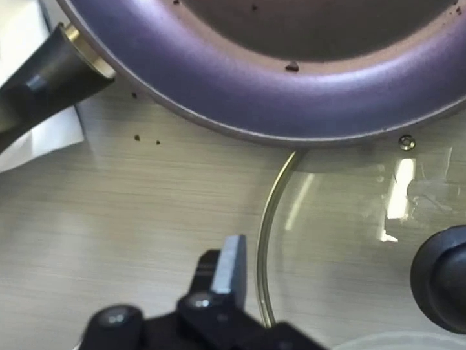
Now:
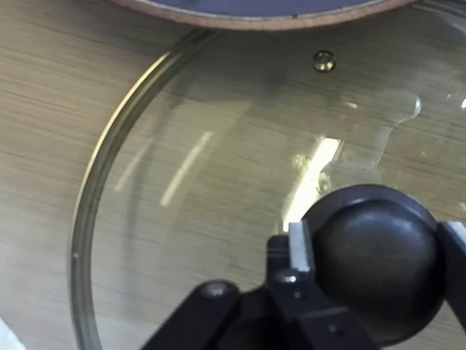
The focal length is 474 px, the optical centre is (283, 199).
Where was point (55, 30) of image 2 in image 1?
[203, 143]
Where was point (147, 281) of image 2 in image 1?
[296, 300]
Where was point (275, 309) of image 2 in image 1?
on the gripper
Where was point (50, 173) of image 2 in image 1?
[215, 238]
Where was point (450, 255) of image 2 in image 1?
out of view
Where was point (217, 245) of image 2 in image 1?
[343, 268]
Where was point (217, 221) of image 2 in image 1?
[341, 252]
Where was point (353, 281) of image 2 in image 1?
[459, 300]
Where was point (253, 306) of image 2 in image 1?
on the gripper
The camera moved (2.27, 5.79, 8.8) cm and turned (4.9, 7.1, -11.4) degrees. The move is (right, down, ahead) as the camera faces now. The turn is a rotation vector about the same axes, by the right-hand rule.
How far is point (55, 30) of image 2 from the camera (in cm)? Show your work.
Match in image 1: (203, 143)
Lens distortion: small
Without the rotation = (203, 143) rotated by (-4.9, -7.1, 11.4) degrees = (151, 162)
Parallax in y = 162 - 30 = 132 px
Pixels from centre = 162 - 199 = -37 px
Depth = (focal length * move down - pixels from centre * move ahead) / parallax = (474 * 5.79 - (-37) * 8.8) / 132 = (2744.46 - (-325.6)) / 132 = 3070.06 / 132 = 23.3 cm
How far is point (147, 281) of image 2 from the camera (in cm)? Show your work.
Match in image 1: (296, 300)
Lens distortion: small
Without the rotation = (296, 300) rotated by (-4.9, -7.1, 11.4) degrees = (212, 339)
Parallax in x = 212 - 147 = 65 px
Pixels from centre = 212 - 283 = -71 px
Depth = (focal length * move right - pixels from centre * move ahead) / parallax = (474 * 2.27 - (-71) * 8.8) / 65 = (1075.98 - (-624.8)) / 65 = 1700.78 / 65 = 26.2 cm
